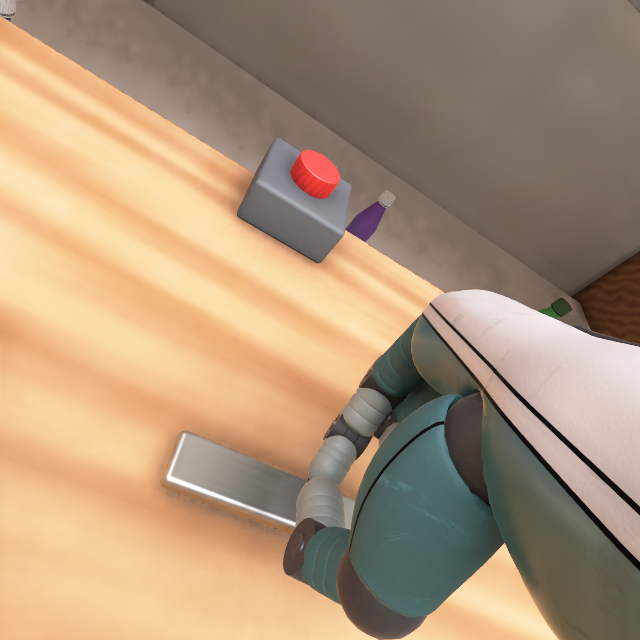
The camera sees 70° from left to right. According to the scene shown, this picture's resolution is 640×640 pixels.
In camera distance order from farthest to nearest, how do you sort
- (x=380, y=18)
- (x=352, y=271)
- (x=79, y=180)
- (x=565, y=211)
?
(x=565, y=211), (x=380, y=18), (x=352, y=271), (x=79, y=180)

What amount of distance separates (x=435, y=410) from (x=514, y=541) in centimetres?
2.8

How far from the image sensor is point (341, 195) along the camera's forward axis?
292mm

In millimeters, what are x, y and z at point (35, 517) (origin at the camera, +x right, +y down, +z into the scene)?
(-86, 60, 138)

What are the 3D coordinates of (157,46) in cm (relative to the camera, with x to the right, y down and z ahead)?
(-35.2, -59.2, 98.8)

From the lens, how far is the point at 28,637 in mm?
122

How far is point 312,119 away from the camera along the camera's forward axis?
120.7 cm

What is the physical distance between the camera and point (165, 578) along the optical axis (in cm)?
14.7

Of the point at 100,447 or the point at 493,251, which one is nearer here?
the point at 100,447

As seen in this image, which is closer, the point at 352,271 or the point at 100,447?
the point at 100,447

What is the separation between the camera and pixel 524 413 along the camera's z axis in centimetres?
7.1

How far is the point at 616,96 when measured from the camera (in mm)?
1132

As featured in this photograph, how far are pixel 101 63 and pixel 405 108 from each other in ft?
2.419

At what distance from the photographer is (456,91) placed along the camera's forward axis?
46.04 inches

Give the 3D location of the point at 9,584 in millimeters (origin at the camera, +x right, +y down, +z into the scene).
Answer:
(-86, 73, 126)

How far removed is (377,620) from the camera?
99 mm

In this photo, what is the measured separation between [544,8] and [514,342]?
126.4 cm

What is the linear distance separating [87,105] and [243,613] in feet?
0.862

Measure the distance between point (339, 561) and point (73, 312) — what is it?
0.139 m

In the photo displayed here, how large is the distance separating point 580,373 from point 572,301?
5.388 feet

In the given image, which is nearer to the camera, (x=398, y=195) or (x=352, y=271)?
(x=352, y=271)

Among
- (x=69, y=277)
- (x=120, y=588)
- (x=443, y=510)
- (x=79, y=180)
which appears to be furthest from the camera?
(x=79, y=180)

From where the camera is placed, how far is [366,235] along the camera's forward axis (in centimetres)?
85.6
